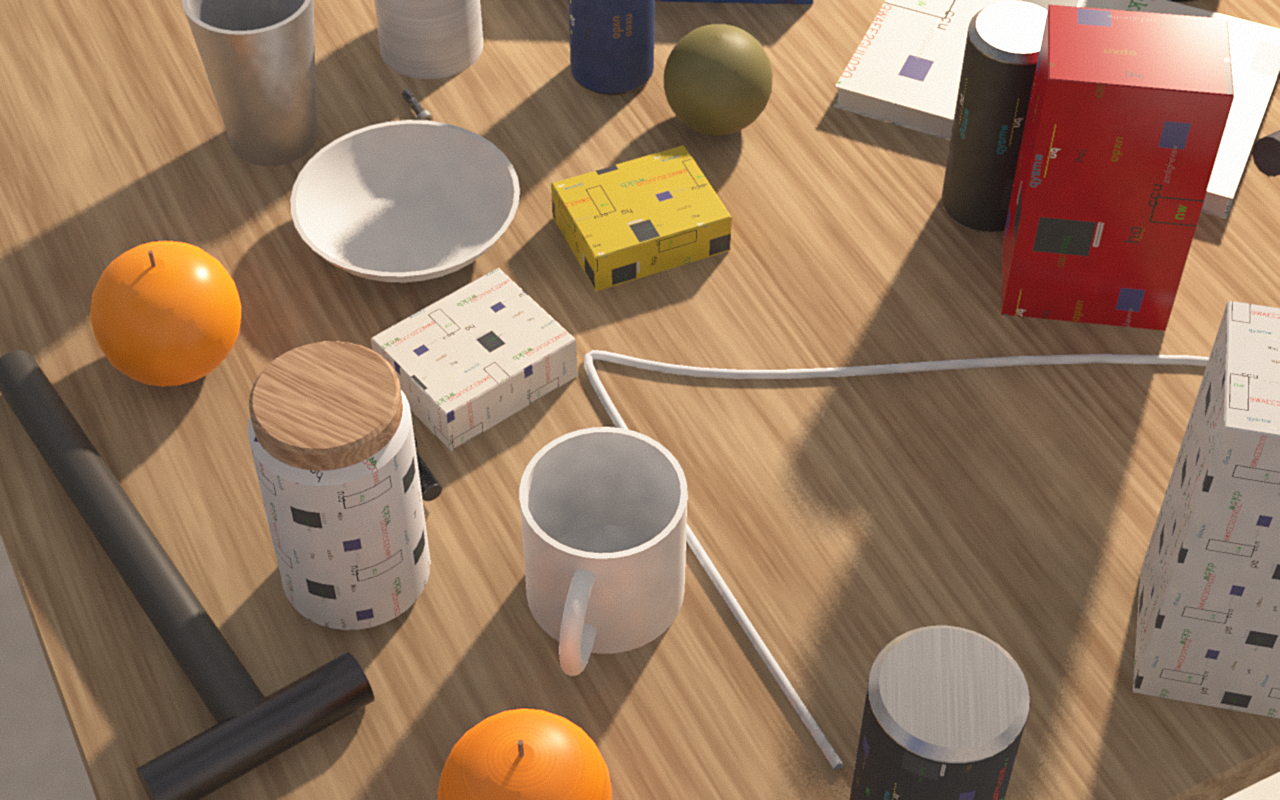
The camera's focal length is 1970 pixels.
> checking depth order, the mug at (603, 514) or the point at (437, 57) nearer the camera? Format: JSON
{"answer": "mug at (603, 514)"}
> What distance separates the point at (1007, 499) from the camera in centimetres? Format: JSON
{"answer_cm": 102.7}
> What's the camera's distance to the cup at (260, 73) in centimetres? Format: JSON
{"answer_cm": 113.3}
